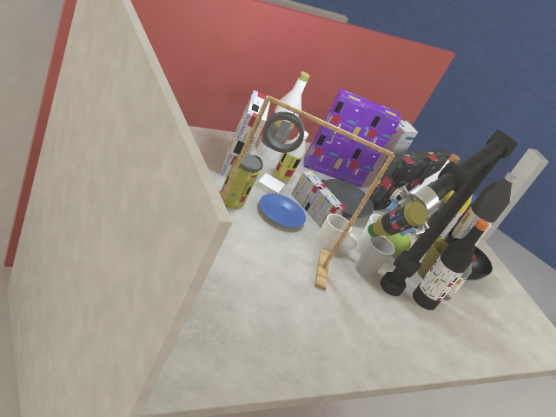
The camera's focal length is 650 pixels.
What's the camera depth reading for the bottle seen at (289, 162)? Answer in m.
1.96 m
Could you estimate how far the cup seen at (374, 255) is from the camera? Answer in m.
1.76 m
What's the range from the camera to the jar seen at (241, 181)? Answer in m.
1.75 m
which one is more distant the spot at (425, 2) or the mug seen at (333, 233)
the spot at (425, 2)
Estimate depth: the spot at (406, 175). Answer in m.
2.07 m
